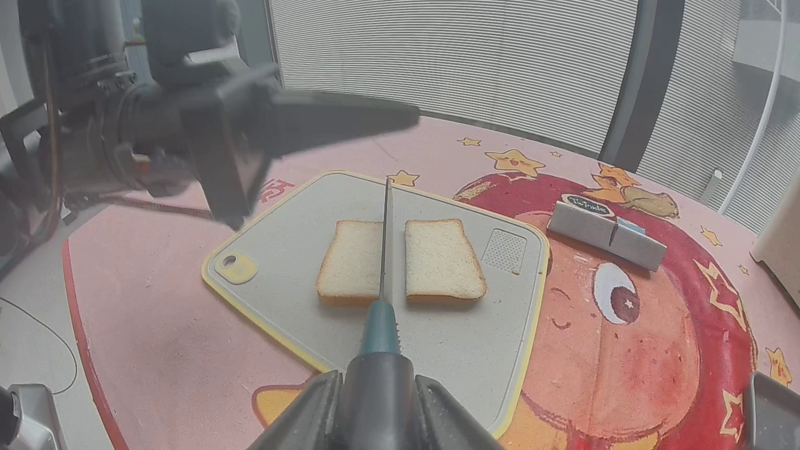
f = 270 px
How wide does the bread measure in millimeters? Just the number.
55
I need to know which of the bread and the board is farther from the camera.
bread
